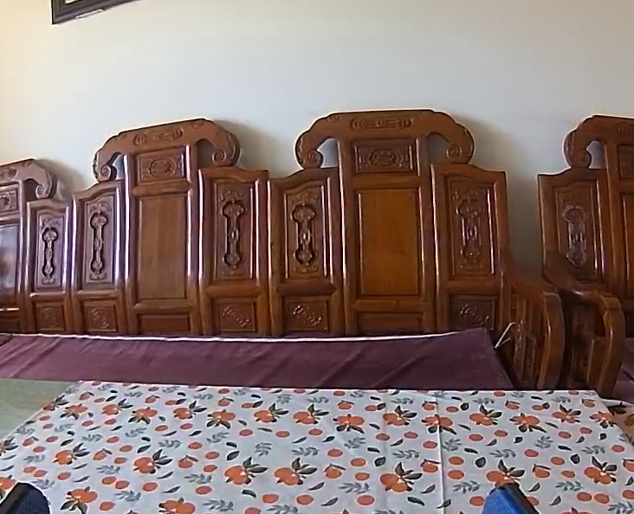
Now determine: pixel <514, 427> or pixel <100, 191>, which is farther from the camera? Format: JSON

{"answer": "pixel <100, 191>"}

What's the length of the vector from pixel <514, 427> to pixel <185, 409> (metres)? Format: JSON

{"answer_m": 0.54}

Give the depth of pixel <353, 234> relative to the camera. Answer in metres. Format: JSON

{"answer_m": 1.55}

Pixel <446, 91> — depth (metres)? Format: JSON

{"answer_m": 1.53}

